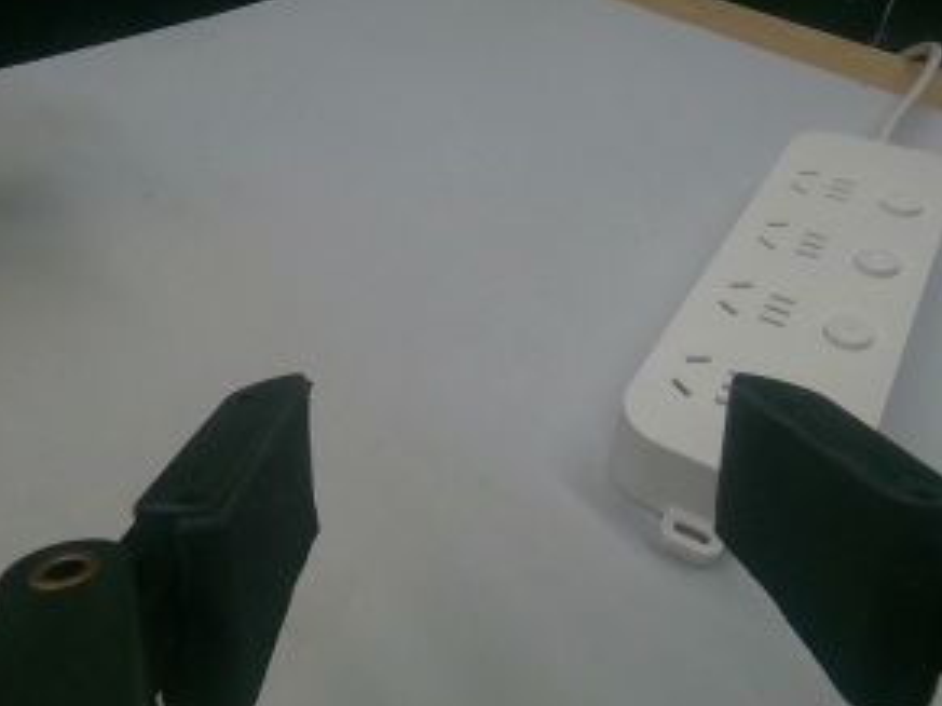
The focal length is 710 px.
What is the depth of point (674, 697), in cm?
18.0
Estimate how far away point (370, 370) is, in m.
0.269
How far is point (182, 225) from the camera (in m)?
0.348
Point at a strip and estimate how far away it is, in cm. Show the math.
Position in the image: (797, 309)
Endpoints: (722, 247), (897, 363)
Size in pixels = sqrt((897 - 722)**2 + (363 - 247)**2) = 210 px
Actual size ~ 7.0 cm
Depth = focal length * actual size / size in pixels = 710 * 7.0 / 210 = 23.7 cm
